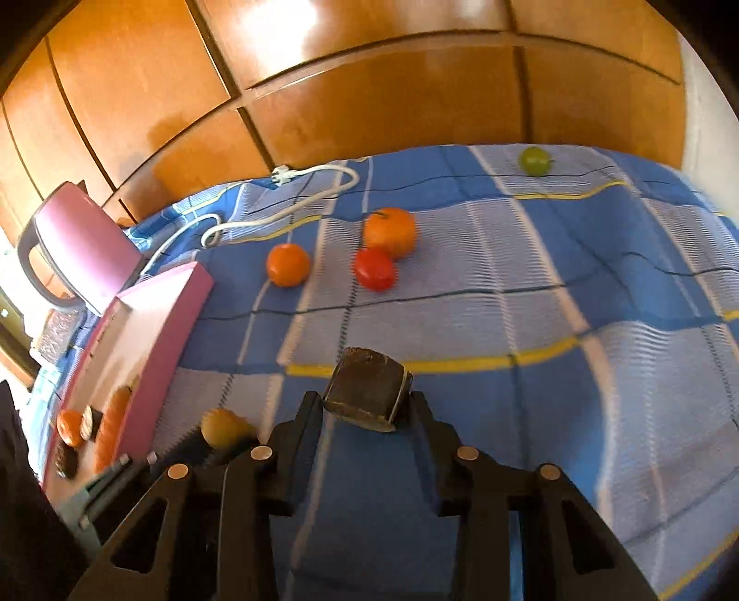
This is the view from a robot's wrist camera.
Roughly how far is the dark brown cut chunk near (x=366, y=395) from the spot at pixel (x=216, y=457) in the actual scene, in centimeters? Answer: 8
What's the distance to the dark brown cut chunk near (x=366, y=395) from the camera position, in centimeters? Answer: 11
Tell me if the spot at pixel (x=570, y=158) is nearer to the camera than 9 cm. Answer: no
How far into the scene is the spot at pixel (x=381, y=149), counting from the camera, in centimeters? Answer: 35
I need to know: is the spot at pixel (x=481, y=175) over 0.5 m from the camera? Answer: no
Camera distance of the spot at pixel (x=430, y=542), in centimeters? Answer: 9
